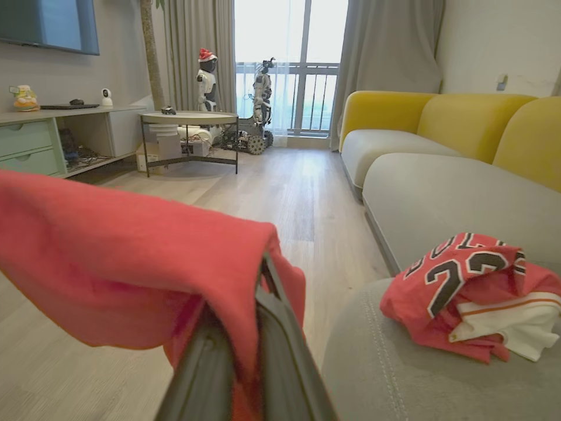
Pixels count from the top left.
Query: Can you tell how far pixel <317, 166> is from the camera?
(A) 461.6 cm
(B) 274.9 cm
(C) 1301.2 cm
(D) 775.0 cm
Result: (B) 274.9 cm
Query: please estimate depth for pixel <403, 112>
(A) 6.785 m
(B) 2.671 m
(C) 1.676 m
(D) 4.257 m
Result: (B) 2.671 m
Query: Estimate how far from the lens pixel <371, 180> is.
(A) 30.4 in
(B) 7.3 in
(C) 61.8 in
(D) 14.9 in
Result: (C) 61.8 in
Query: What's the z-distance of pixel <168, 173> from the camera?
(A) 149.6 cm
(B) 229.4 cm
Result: (B) 229.4 cm
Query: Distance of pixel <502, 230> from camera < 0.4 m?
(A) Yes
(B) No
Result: (B) No
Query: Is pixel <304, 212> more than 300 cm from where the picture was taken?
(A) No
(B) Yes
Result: (A) No
